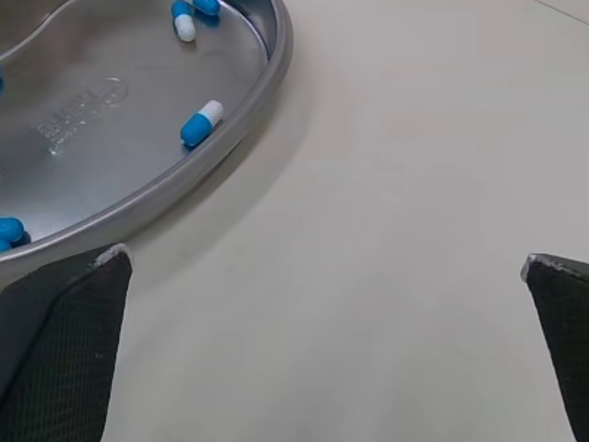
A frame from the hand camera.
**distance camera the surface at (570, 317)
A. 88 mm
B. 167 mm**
A

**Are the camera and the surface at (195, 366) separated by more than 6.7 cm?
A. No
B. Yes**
B

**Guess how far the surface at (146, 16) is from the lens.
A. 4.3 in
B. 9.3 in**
B

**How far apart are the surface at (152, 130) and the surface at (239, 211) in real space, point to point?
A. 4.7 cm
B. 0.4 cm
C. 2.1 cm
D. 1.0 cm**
A

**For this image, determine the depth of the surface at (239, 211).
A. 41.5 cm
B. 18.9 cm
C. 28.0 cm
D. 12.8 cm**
B

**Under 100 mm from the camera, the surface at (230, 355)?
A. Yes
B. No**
B

